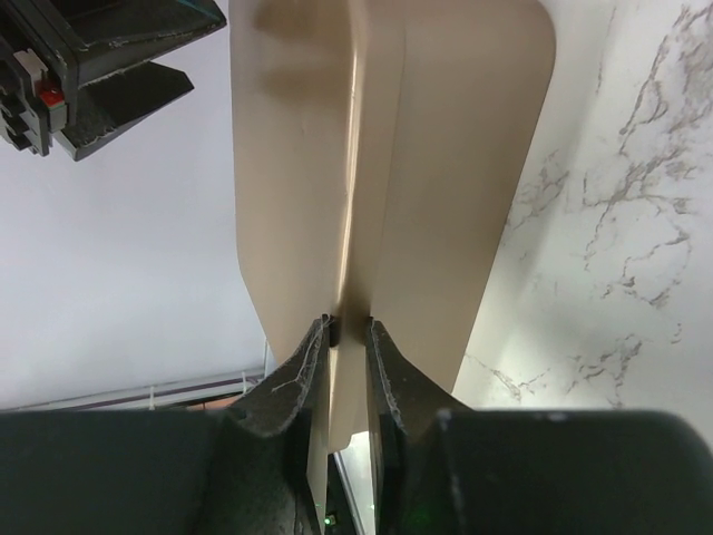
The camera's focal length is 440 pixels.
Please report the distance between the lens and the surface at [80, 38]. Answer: Approximately 0.157 meters.
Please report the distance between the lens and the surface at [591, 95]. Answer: Approximately 0.120 meters.
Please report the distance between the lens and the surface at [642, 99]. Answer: Approximately 0.107 meters.
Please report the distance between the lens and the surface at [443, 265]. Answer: Approximately 0.155 meters.
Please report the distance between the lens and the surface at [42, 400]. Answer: Approximately 0.624 meters.
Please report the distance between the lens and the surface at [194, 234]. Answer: Approximately 0.504 meters.
